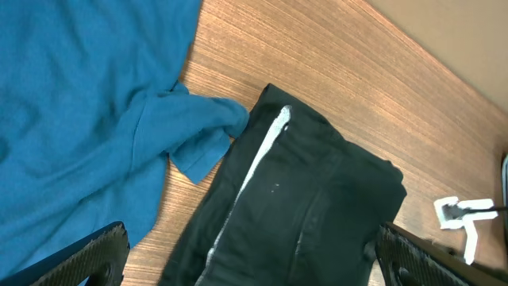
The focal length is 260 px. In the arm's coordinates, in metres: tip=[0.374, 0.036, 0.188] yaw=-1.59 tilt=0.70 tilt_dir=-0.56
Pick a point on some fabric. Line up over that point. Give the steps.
Fabric: pixel (286, 227)
Spot straight below the gripper: (177, 196)
Gap right in the image ≈ 0.137 m
Gap up in the image ≈ -0.041 m
Image right, in the arm's axes = (cos(yaw), sin(yaw)) = (cos(-1.59), sin(-1.59)) = (-0.019, -1.000)
Image up, in the arm's axes = (-sin(yaw), cos(yaw)) = (1.000, -0.019)
Move = gap right * image right + gap up * image up = 0.137 * (-0.019, -1.000) + (-0.041) * (1.000, -0.019) = (-0.044, -0.136) m
Target = tip + move = (0.374, 0.036) + (-0.044, -0.136) = (0.330, -0.100) m
Length of the move = sqrt((-0.044)^2 + (-0.136)^2) = 0.143 m
Lined up before moving (within 0.02 m)? 0.143 >= 0.02, so no
